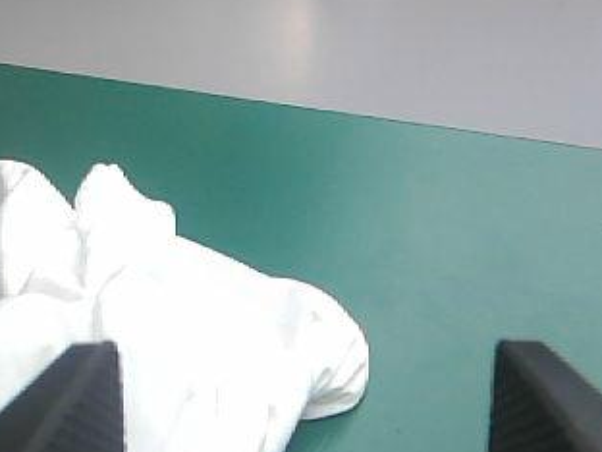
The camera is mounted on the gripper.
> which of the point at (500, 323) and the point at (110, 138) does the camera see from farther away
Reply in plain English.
Comparing the point at (500, 323) with the point at (110, 138), the object at greater depth is the point at (110, 138).
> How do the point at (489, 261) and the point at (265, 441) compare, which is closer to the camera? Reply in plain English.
Looking at the point at (489, 261) and the point at (265, 441), the camera sits closer to the point at (265, 441).
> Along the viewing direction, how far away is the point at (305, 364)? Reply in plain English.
The camera sees the point at (305, 364) at a depth of 49.0 cm.
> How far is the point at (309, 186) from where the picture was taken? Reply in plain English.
The photo places the point at (309, 186) at a depth of 70.4 cm.
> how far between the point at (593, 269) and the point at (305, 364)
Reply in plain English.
The direct distance between the point at (593, 269) and the point at (305, 364) works out to 23.5 cm.
